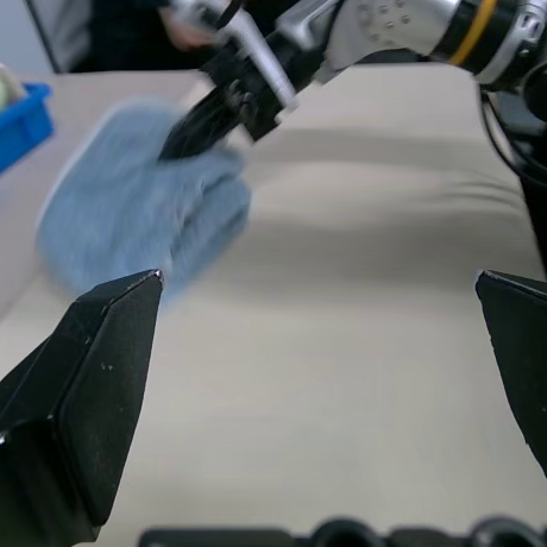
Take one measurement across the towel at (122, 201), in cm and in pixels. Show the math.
Actual size ≈ 13.6 cm
Edge pixels: (69, 165), (210, 261)
Size in the image = √((210 − 69)² + (261 − 165)²) = 171 px
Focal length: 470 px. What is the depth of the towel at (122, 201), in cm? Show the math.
Distance from the camera = focal length × actual size ÷ size in the image = 470 × 13.6 ÷ 171 = 37.4 cm
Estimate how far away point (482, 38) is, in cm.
30.3
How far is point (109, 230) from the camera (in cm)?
34.0
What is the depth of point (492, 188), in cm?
39.9
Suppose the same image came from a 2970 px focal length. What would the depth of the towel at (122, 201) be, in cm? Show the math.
Distance from the camera = focal length × actual size ÷ size in the image = 2970 × 13.6 ÷ 171 = 236.2 cm
